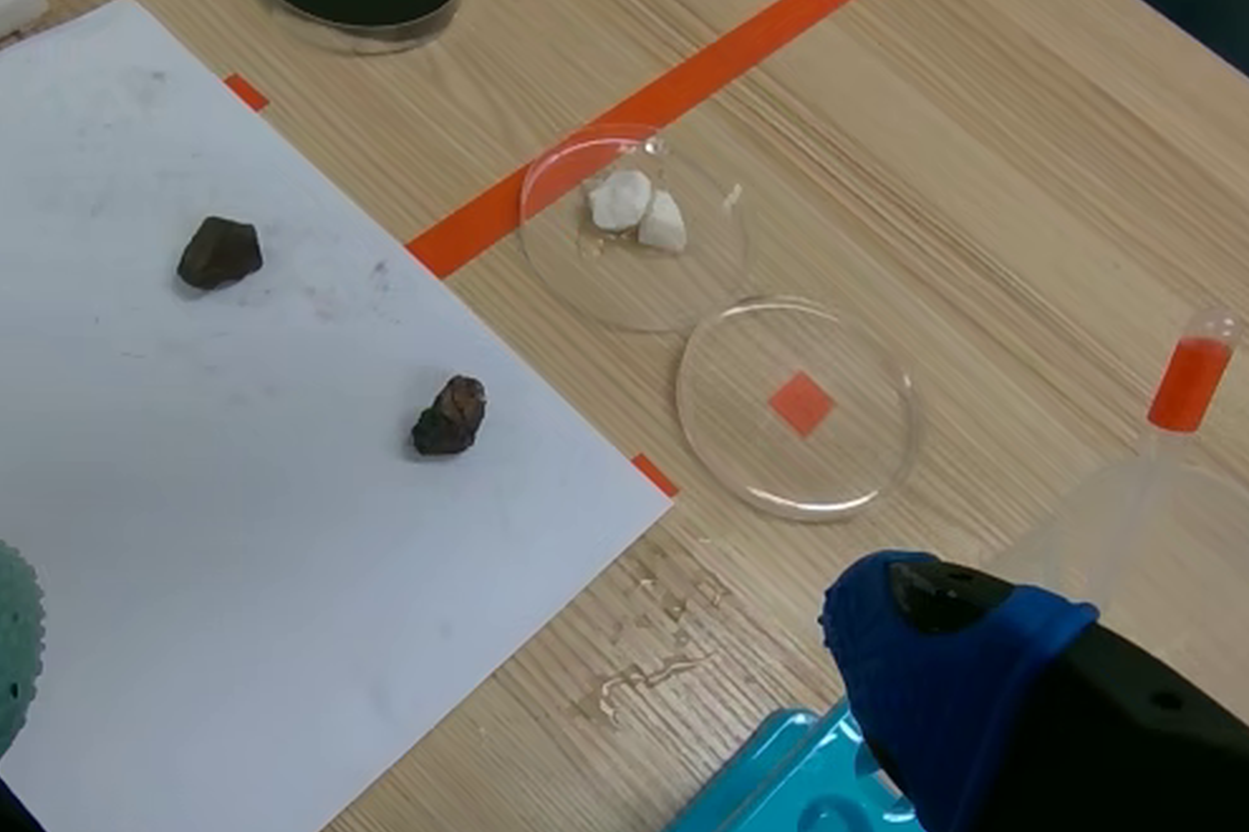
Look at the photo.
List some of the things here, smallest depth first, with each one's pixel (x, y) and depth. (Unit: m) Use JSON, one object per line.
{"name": "plastic tube", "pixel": [1177, 412], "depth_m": 0.239}
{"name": "dark brown rock", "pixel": [450, 427], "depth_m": 0.322}
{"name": "dark brown rock", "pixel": [223, 250], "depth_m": 0.336}
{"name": "clear petri dish", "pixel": [793, 404], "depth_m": 0.365}
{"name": "white stone", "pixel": [619, 202], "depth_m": 0.372}
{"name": "clear petri dish", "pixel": [619, 283], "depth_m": 0.374}
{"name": "white stone", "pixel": [662, 228], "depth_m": 0.374}

